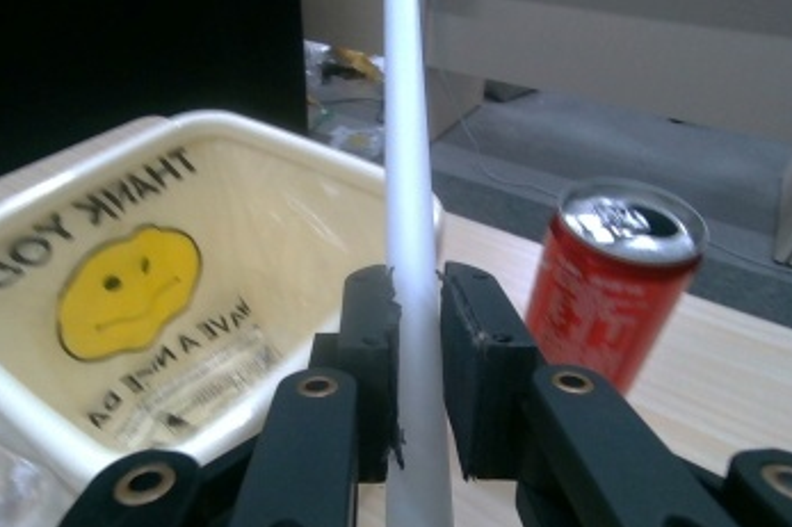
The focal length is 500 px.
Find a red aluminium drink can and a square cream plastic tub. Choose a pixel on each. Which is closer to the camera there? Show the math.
Red aluminium drink can: at (615, 284), depth ≈ 18.1 cm
Square cream plastic tub: at (26, 338), depth ≈ 21.9 cm
Compare the depths: 18.1 < 21.9
Answer: red aluminium drink can
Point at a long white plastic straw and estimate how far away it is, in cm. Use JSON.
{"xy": [407, 181], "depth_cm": 11.6}
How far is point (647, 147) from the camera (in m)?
1.840
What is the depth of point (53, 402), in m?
0.238
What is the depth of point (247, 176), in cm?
26.7
